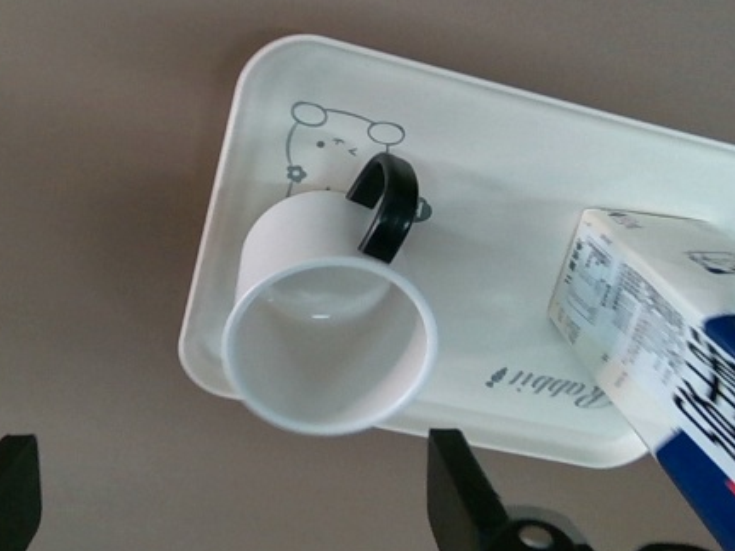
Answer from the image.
Measuring distance in pixels from the image's bottom edge, which of the black handle or the cup is closer?
1: the cup
2: the black handle
Answer:
1
If pixels are streamed from the bottom row upward, does the cup arrive before the black handle?
1: no
2: yes
Answer:
2
